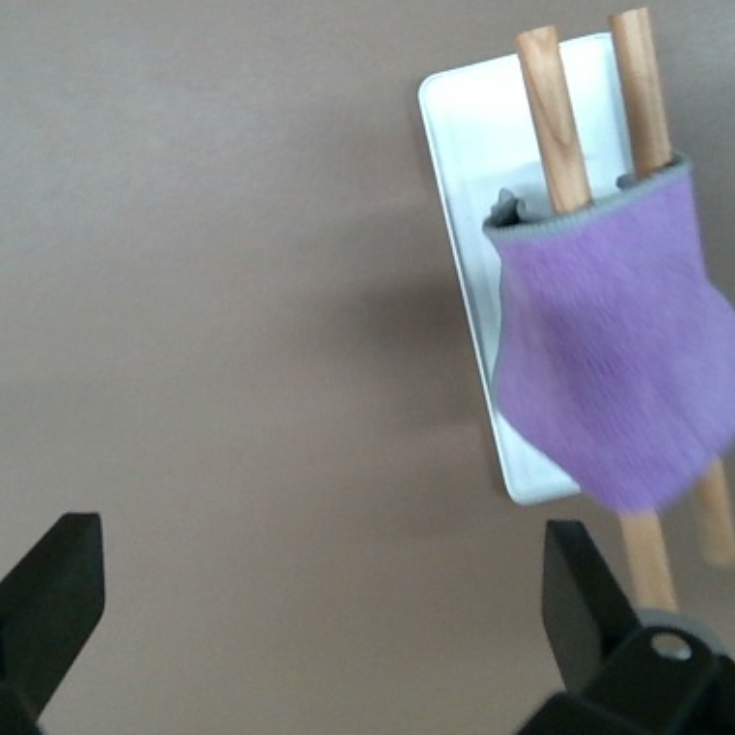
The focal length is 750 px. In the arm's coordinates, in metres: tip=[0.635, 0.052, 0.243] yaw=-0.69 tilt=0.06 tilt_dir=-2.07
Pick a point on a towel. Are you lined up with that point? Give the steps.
Towel: at (619, 368)
Going straight down, the gripper lands at: (350, 327)
Error right in the image ≈ 0.104 m
Error up in the image ≈ 0.011 m (measured in the arm's xy plane; from this camera angle, the point appears below the landing spot)
Image right, in the arm's axes = (cos(yaw), sin(yaw)) = (cos(-0.69), sin(-0.69)) = (0.771, -0.637)
Image up, in the arm's axes = (-sin(yaw), cos(yaw)) = (0.637, 0.771)
Move = error right × image right + error up × image up = 0.104 × (0.771, -0.637) + 0.011 × (0.637, 0.771) = (0.087, -0.058) m
Target = tip + move = (0.635, 0.052) + (0.087, -0.058) = (0.722, -0.006) m
Length of the move = √(0.087² + (-0.058)²) = 0.105 m
Lined up (within 0.02 m)? 0.105 ≥ 0.02, so no
